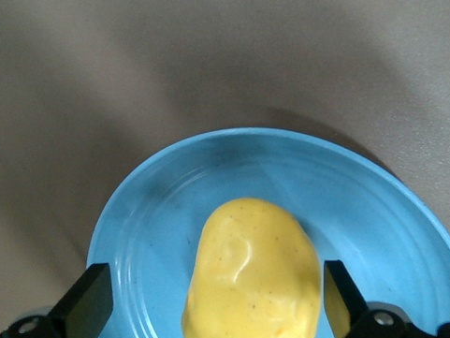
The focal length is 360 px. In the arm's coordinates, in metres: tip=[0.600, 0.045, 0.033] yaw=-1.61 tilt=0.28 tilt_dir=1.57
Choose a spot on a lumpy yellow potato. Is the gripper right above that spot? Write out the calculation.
Lumpy yellow potato: at (251, 286)
Spot straight below the gripper: (218, 275)
Gap right in the image ≈ 0.020 m
Gap up in the image ≈ 0.007 m (measured parallel to the ground, though from here the point appears below the landing spot)
Image right, in the arm's axes = (cos(yaw), sin(yaw)) = (cos(-1.61), sin(-1.61)) = (-0.039, -0.999)
Image up, in the arm's axes = (-sin(yaw), cos(yaw)) = (0.999, -0.039)
Move = gap right × image right + gap up × image up = 0.020 × (-0.039, -0.999) + 0.007 × (0.999, -0.039) = (0.006, -0.020) m
Goal = tip + move = (0.600, 0.045) + (0.006, -0.020) = (0.606, 0.025) m
Length of the move = √(0.006² + (-0.020)²) = 0.021 m
Lined up (within 0.02 m)? 0.021 ≥ 0.02, so no
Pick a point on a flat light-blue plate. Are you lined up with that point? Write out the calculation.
Flat light-blue plate: at (389, 209)
Spot straight below the gripper: (218, 275)
Gap right in the image ≈ 0.074 m
Gap up in the image ≈ 0.029 m
Image right, in the arm's axes = (cos(yaw), sin(yaw)) = (cos(-1.61), sin(-1.61)) = (-0.039, -0.999)
Image up, in the arm's axes = (-sin(yaw), cos(yaw)) = (0.999, -0.039)
Move = gap right × image right + gap up × image up = 0.074 × (-0.039, -0.999) + 0.029 × (0.999, -0.039) = (0.026, -0.075) m
Goal = tip + move = (0.600, 0.045) + (0.026, -0.075) = (0.626, -0.030) m
Length of the move = √(0.026² + (-0.075)²) = 0.079 m
Lined up (within 0.02 m)? 0.079 ≥ 0.02, so no
